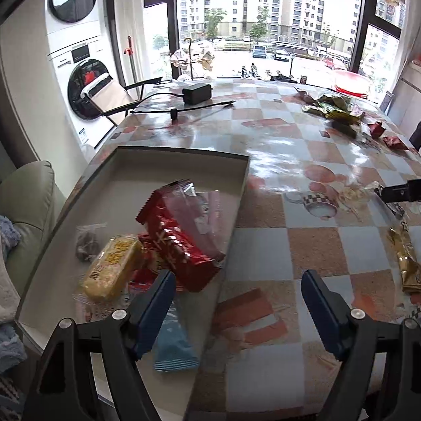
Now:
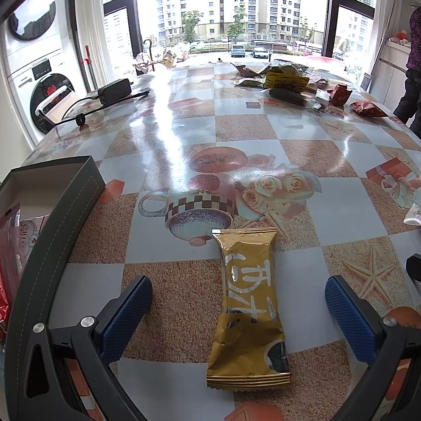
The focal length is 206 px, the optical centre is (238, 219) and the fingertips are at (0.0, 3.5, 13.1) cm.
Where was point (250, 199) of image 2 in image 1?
[343, 200]
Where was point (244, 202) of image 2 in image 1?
[341, 201]
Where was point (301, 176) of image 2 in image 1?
[363, 190]
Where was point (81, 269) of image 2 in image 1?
[255, 231]
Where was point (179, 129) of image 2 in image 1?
[284, 145]
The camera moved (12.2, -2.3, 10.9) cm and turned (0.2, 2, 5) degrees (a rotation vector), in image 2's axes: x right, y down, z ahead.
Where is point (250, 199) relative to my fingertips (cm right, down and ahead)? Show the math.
In image 1: (343, 200)
Lens distortion: too large to triangulate
Depth by eye ≈ 14.9 cm
Right of the camera = (x - centre x) * depth / focal length = (250 - 238) * 14.9 / 206 = 0.9 cm
Down from the camera = (y - centre y) * depth / focal length = (199 - 219) * 14.9 / 206 = -1.4 cm
From the fingertips = (right, down, depth) - fingertips = (0.9, -1.4, 14.9) - (0.0, 3.5, 13.1) = (0.9, -4.9, 1.8) cm
If I closed now, would that point be between the fingertips? no
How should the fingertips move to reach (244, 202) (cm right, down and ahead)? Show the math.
In image 1: (341, 201)
Lens distortion: too large to triangulate
Depth by eye ≈ 14.7 cm
Right of the camera = (x - centre x) * depth / focal length = (244 - 238) * 14.7 / 206 = 0.4 cm
Down from the camera = (y - centre y) * depth / focal length = (202 - 219) * 14.7 / 206 = -1.2 cm
From the fingertips = (right, down, depth) - fingertips = (0.4, -1.2, 14.7) - (0.0, 3.5, 13.1) = (0.4, -4.7, 1.6) cm
If I closed now, would that point be between the fingertips? no
